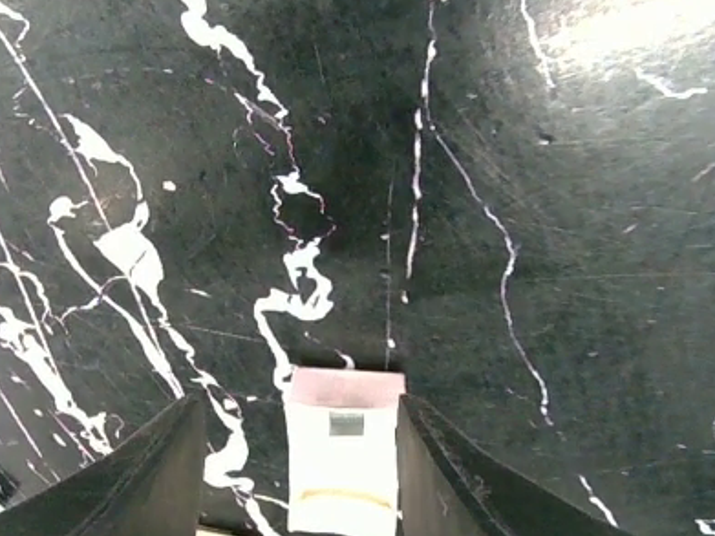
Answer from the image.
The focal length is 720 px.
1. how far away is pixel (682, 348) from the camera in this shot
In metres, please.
Around 0.175 metres.
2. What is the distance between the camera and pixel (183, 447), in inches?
Around 4.7 inches.
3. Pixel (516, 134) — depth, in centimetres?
Around 15.0 centimetres.
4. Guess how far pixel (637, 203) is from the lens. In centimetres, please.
Around 15.6 centimetres.
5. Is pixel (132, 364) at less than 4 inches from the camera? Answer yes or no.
No.
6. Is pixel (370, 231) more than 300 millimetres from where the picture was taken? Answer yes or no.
No.
